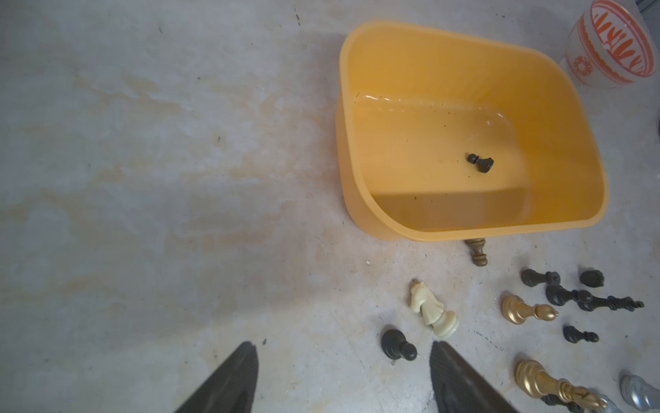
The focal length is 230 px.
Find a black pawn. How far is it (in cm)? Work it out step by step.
Pixel: (397, 349)
Edge pixels: (384, 333), (409, 360)
Size in the image = √((409 - 384)² + (360 - 333)²) = 37 px
Physical size ≈ 2.8 cm
Depth = focal length · physical size / size in the image = 230 · 2.8 / 37 = 17.4 cm
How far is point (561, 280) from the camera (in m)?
0.253
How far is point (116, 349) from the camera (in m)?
0.146
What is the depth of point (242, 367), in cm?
7.9
